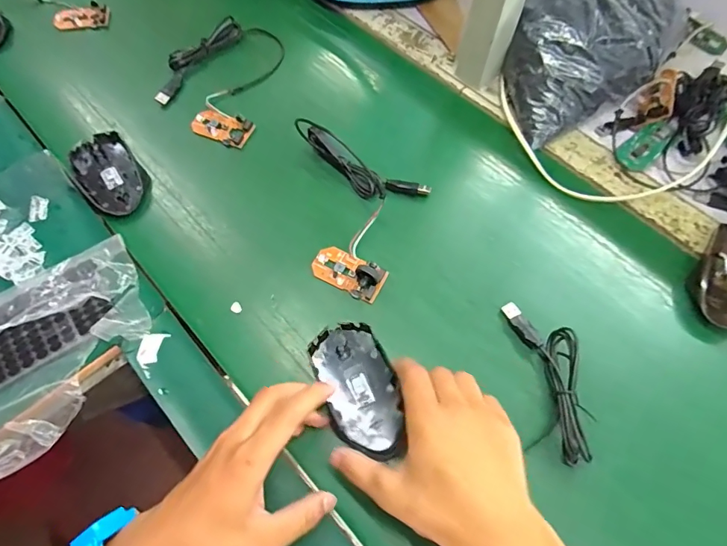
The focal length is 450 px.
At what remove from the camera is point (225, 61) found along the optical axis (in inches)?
22.56

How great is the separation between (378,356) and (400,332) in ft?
0.11

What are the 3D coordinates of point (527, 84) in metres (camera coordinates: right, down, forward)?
(0.176, -0.202, 0.497)

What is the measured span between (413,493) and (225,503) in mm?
115

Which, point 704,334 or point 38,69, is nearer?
point 704,334

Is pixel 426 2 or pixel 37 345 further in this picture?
pixel 426 2

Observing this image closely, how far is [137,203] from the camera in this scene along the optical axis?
1.505 feet

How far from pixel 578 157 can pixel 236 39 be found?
1.444 ft

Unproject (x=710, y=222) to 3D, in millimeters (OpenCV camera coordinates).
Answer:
(341, -48, 456)

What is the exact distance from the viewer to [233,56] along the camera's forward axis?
577 mm

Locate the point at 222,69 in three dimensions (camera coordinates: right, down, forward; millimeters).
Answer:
(-179, -257, 569)

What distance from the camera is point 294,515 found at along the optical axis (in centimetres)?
28.7

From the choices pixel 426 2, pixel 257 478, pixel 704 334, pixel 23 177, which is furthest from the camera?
pixel 426 2

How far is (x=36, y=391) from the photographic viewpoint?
0.36 metres

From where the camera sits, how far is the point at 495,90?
1.755 feet

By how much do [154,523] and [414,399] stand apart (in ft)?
0.60

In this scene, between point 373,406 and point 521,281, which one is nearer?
point 373,406

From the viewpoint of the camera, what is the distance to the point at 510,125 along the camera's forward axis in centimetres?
50.6

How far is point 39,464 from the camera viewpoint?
88.1cm

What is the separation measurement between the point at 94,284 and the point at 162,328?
0.08 metres

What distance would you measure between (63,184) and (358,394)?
0.37m

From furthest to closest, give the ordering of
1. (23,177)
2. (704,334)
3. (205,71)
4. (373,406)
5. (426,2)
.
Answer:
(426,2), (205,71), (23,177), (704,334), (373,406)

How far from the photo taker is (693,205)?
0.47 meters
